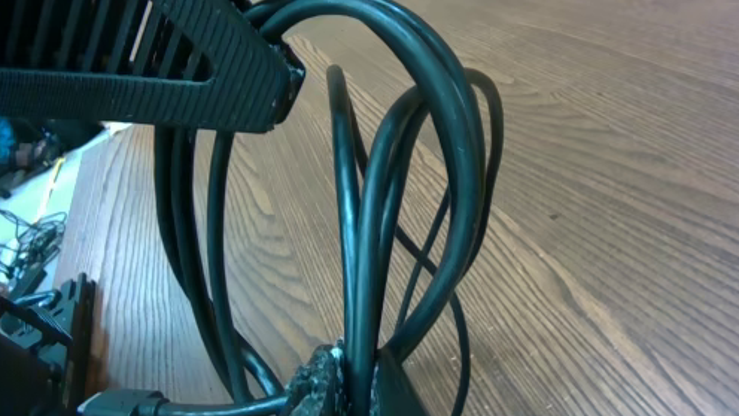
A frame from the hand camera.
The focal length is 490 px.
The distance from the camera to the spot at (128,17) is 3.6 inches.
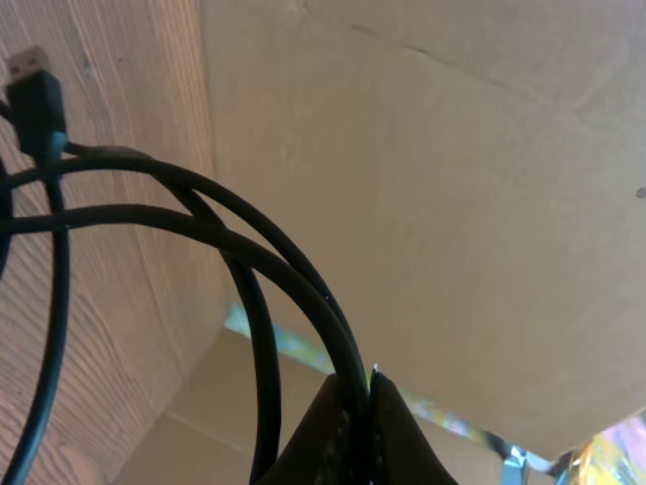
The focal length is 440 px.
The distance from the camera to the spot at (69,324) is 20.6 inches.
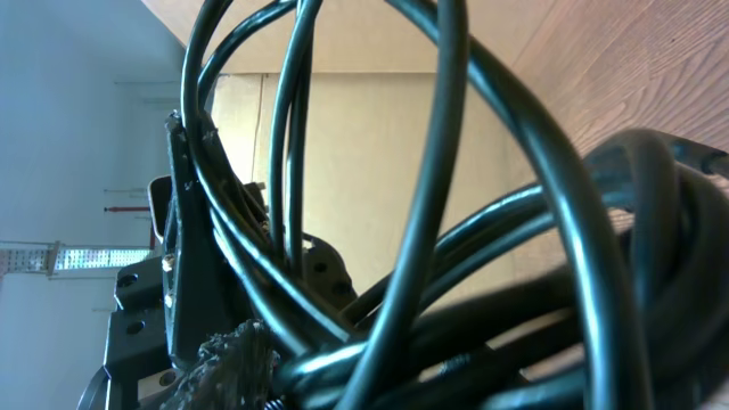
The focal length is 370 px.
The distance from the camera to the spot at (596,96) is 20.8 inches.
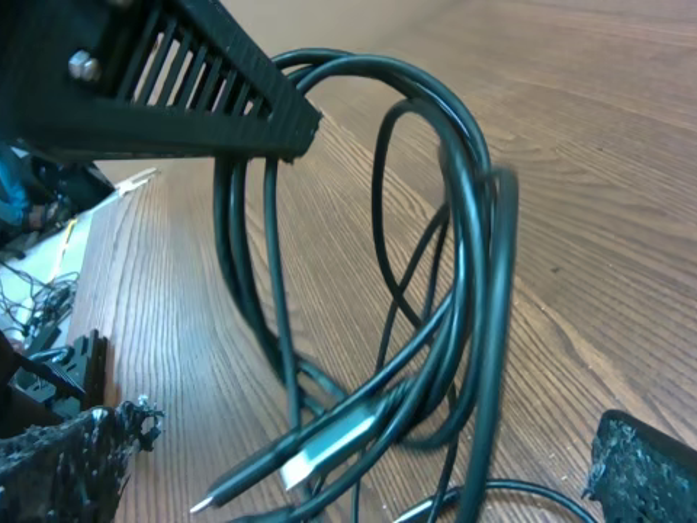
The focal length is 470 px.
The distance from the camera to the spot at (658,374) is 10.4 inches.
